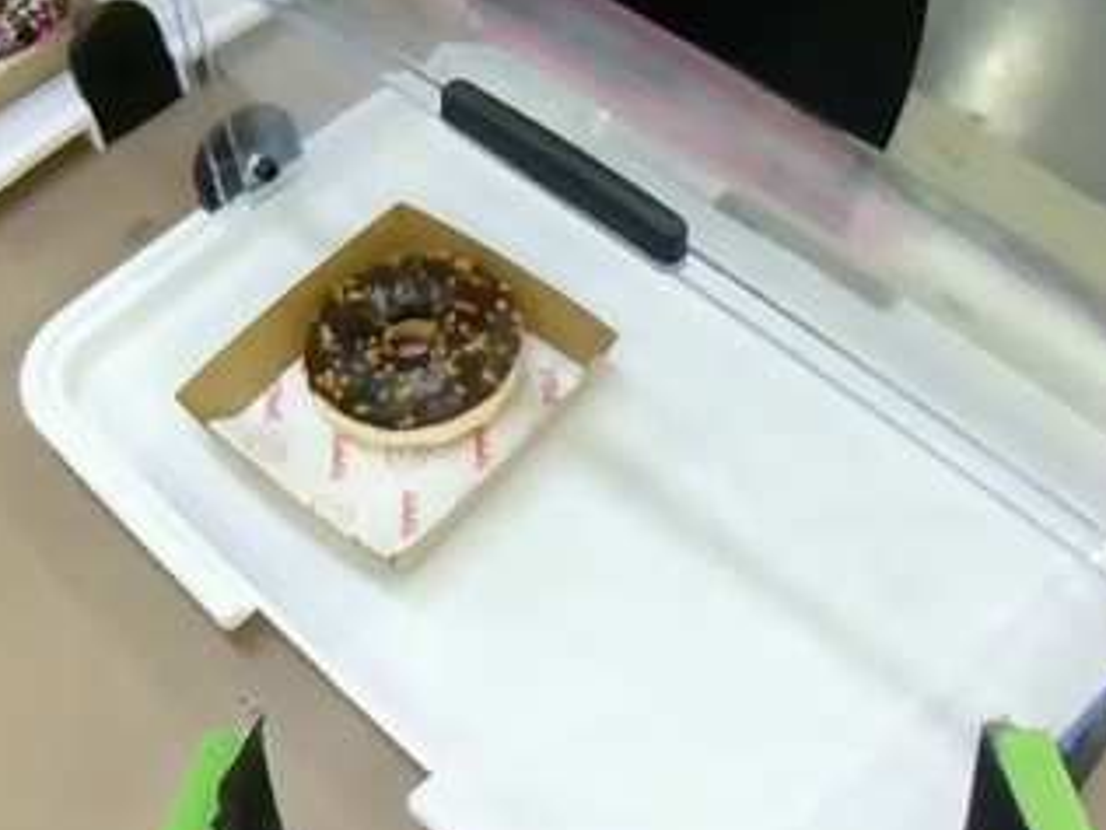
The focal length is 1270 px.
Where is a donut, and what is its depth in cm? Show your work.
Position in the image: (411, 351)
Opposite edges: (306, 350), (519, 350)
Apparent size = 519 - 306 = 213 px
Real size ~ 9.2 cm
Distance from the camera = focal length * real size / apparent size = 1270 * 9.2 / 213 = 54.9 cm
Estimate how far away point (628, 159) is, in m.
0.360
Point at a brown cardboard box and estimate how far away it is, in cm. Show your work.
Position in the image: (250, 369)
Opposite edges: (281, 489), (515, 263)
Apparent size = sqrt((515 - 281)**2 + (489 - 263)**2) = 325 px
Real size ~ 14.2 cm
Distance from the camera = focal length * real size / apparent size = 1270 * 14.2 / 325 = 55.5 cm
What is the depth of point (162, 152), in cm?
64.2
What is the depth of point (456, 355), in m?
0.529
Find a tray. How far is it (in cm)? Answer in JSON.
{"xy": [600, 765], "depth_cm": 45.4}
